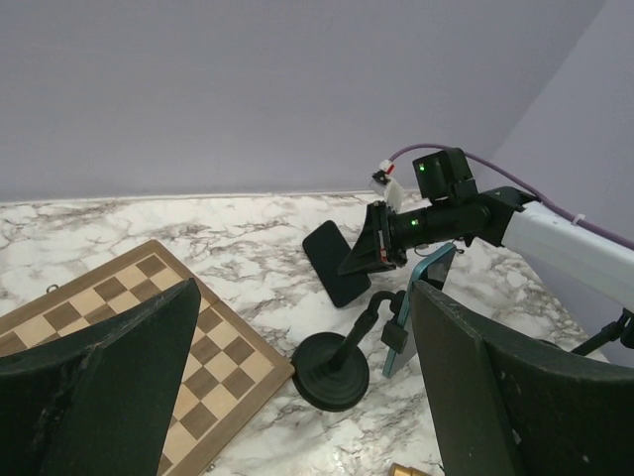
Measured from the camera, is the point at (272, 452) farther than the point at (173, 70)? No
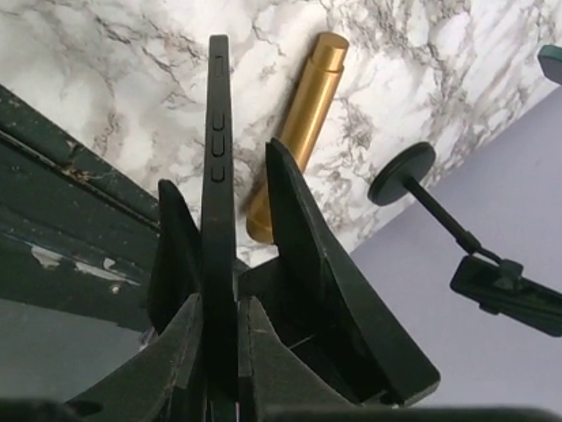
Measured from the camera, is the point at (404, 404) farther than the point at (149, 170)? No
